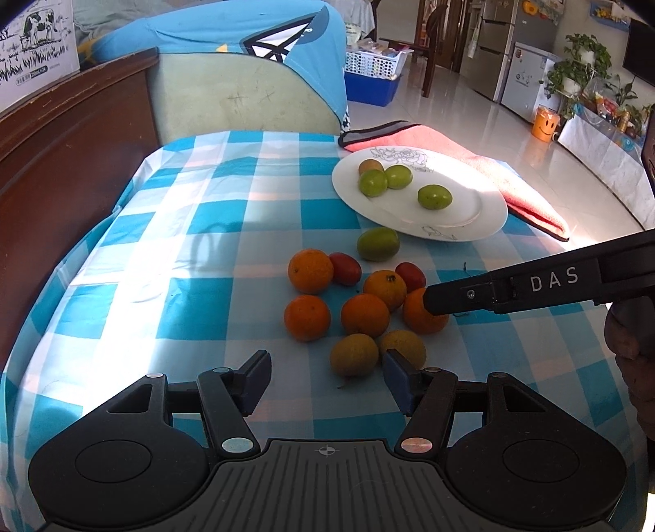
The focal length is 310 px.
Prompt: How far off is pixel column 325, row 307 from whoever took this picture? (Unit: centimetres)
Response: 19.8 cm.

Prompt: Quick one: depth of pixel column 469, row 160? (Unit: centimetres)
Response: 36.9 cm.

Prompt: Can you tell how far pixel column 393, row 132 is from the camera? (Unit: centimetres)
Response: 41.8 cm.

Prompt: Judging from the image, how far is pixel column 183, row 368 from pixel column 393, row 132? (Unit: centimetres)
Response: 41.8 cm.

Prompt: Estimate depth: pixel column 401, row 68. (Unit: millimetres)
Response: 1509 mm.

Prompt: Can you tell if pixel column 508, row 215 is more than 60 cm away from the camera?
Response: No.

